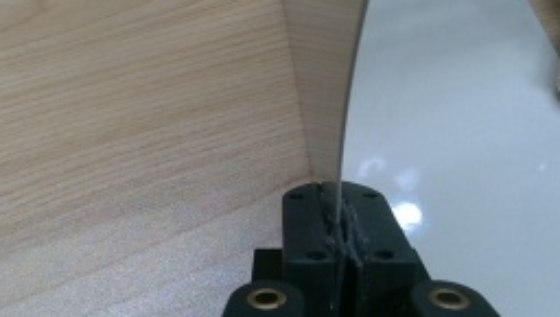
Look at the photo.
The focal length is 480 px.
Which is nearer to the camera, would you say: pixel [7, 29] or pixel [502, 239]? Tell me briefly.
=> Closer: pixel [502, 239]
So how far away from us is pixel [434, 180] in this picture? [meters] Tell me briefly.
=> About 0.128 m from the camera.
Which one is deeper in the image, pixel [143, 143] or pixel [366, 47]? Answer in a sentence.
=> It's pixel [366, 47].
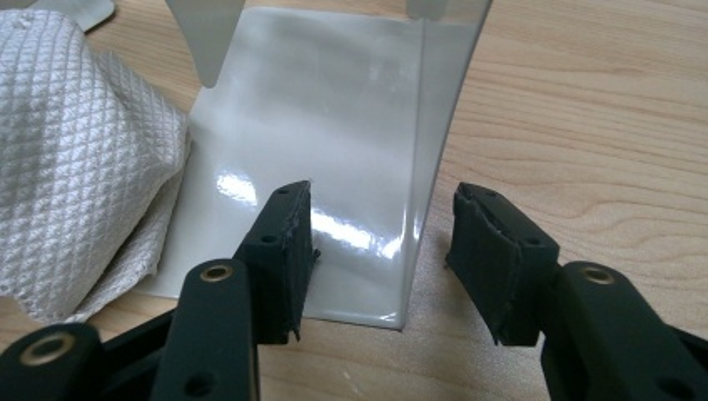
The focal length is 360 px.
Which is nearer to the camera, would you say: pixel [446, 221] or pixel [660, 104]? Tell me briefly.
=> Closer: pixel [446, 221]
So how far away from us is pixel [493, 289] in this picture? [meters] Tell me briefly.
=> About 0.073 m from the camera.
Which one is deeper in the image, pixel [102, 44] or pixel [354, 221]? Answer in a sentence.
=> It's pixel [102, 44].
